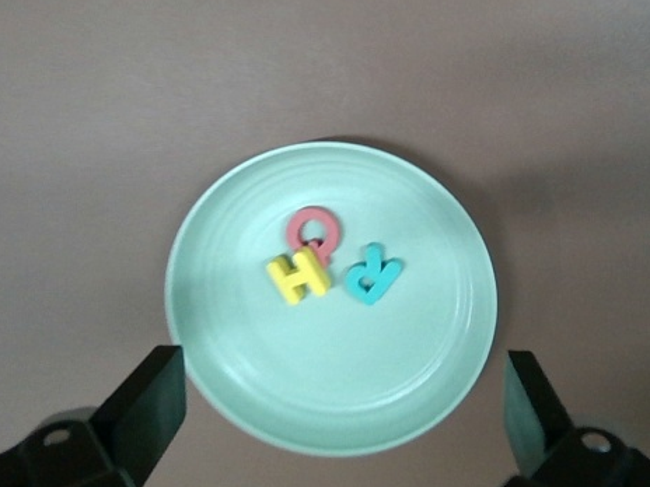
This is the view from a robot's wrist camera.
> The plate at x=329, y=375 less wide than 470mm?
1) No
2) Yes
2)
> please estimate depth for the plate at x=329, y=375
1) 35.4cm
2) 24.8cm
1)
